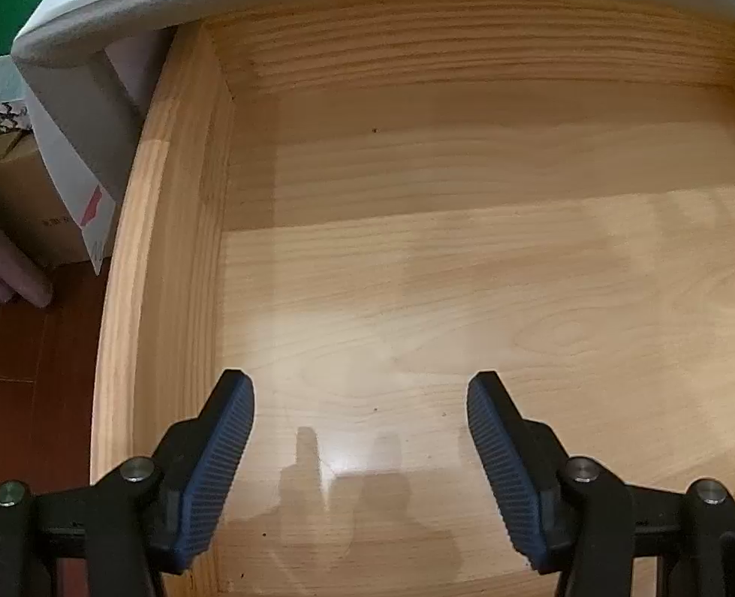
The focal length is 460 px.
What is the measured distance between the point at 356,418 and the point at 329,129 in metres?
0.168

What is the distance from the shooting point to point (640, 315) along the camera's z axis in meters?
0.206

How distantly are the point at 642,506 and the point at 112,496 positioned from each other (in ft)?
0.314

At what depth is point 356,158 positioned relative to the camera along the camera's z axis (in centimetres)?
25.3

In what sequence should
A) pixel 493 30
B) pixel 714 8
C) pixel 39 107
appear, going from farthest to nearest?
pixel 493 30
pixel 39 107
pixel 714 8

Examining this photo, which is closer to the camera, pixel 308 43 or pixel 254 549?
pixel 254 549

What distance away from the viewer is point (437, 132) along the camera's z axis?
0.258 metres

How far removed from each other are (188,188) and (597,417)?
21.2 centimetres

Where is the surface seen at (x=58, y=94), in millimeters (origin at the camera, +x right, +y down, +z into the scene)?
(-125, -78, 142)

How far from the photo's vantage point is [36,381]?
0.542 meters

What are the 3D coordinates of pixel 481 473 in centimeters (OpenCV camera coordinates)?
(4.8, 7.5, 18.3)

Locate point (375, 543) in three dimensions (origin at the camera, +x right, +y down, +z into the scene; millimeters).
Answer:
(4, 102, 174)

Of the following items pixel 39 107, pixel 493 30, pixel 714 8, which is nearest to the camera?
pixel 714 8

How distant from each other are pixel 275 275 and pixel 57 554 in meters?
0.174

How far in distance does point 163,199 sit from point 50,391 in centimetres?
55.0

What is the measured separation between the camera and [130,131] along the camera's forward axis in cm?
18.3

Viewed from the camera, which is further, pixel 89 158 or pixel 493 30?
pixel 493 30

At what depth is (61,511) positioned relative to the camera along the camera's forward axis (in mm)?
67

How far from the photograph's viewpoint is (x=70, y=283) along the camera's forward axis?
0.602m

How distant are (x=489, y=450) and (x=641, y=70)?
0.312 metres

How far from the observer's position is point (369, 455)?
0.190 m

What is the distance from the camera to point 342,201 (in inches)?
9.51
